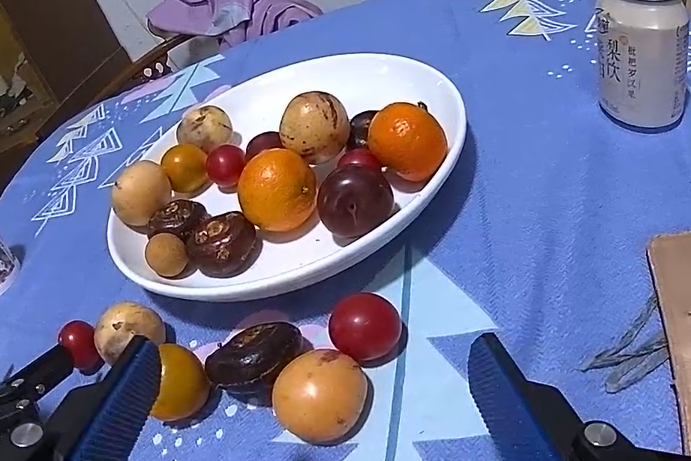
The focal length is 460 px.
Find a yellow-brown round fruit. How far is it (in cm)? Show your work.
Pixel: (315, 127)
Edges: (286, 106), (345, 145)
Size in the image = sqrt((345 - 286)^2 + (145 - 106)^2) = 71 px
Actual size ≈ 4.2 cm
Depth = focal length * actual size / size in the image = 460 * 4.2 / 71 = 27.2 cm
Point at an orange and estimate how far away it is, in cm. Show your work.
Pixel: (277, 188)
Edges: (276, 149), (276, 231)
Size in the image = 231 - 149 = 82 px
Actual size ≈ 4.7 cm
Depth = focal length * actual size / size in the image = 460 * 4.7 / 82 = 26.4 cm
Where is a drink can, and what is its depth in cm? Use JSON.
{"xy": [641, 12], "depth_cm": 19.6}
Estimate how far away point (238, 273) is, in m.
0.265
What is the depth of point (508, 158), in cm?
27.1
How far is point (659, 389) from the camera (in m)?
0.139
